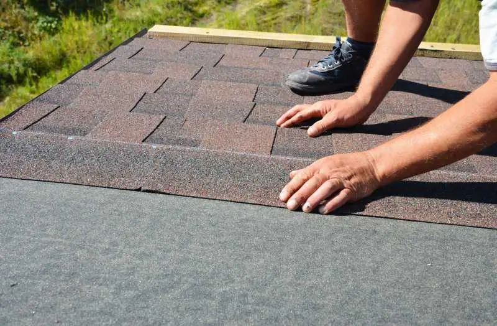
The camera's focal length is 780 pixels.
Determine the physical width of the black sneaker at (330, 72).
A: 0.10 meters B: 0.19 meters C: 0.34 meters D: 0.05 meters
A

